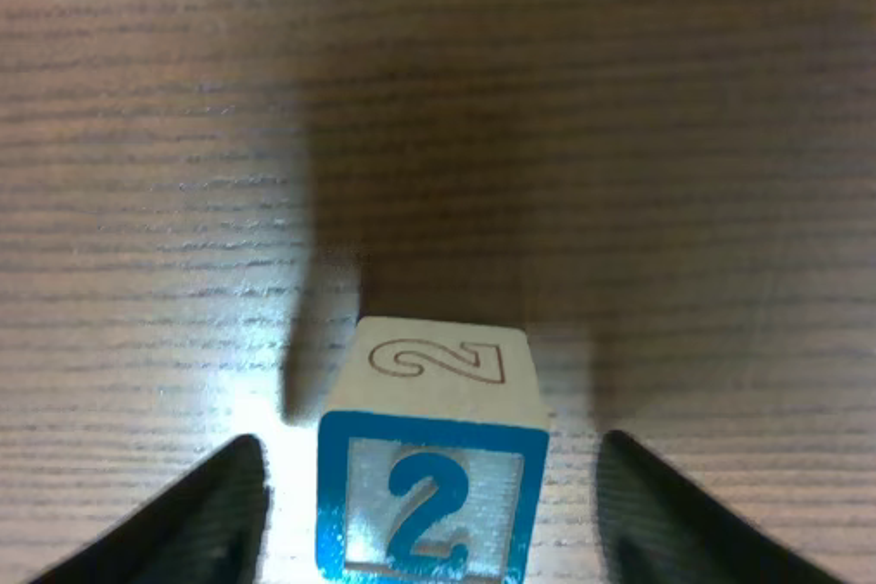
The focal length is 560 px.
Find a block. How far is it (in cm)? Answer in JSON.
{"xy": [434, 420], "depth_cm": 6.9}
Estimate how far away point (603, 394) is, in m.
0.101
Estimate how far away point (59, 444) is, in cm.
11.2
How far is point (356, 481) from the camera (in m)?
0.072
